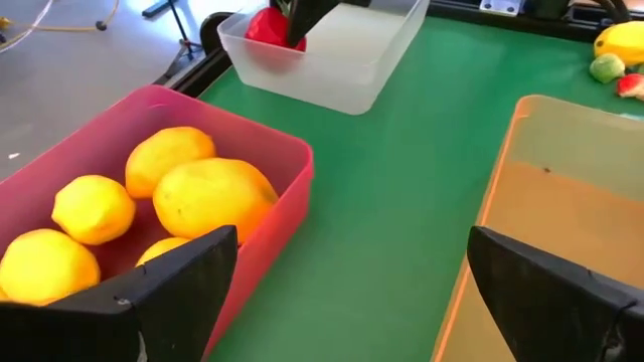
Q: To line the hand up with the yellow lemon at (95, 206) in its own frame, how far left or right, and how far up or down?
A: It's 17.8 centimetres to the left and 4.1 centimetres down in the gripper's frame.
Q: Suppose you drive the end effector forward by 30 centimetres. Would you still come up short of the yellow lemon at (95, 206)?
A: No
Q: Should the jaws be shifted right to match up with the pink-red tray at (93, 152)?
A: No
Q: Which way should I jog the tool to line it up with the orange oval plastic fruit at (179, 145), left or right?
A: Left!
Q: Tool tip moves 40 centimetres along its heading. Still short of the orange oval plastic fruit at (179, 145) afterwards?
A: No
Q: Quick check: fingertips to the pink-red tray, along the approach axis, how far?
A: Close to 17.1 centimetres.
